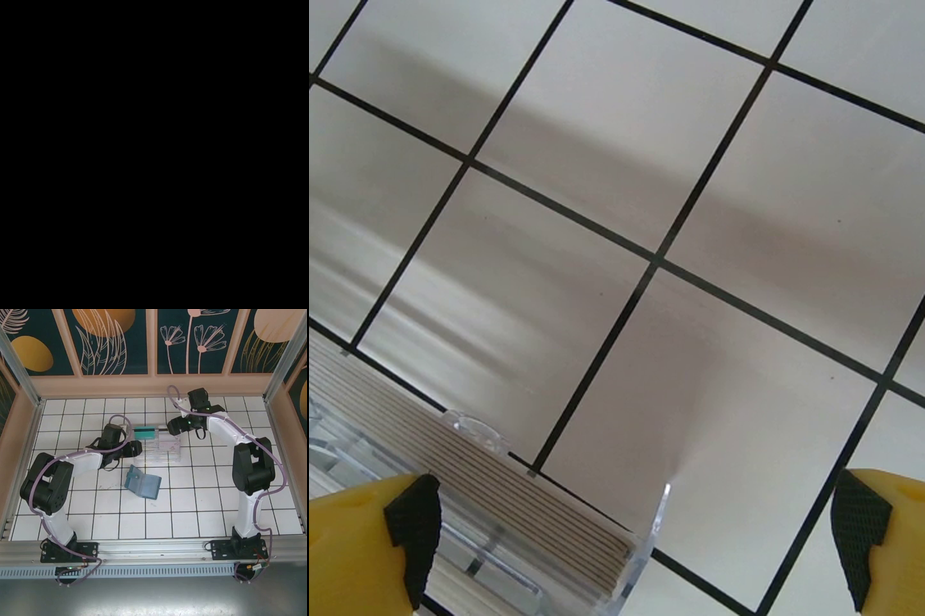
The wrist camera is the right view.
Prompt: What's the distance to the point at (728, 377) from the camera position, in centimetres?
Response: 19.9 cm

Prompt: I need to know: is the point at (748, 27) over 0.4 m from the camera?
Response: No

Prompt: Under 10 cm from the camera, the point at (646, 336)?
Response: No

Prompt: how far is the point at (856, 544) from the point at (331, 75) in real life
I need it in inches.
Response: 11.6 in

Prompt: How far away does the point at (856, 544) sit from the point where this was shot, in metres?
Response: 0.084 m

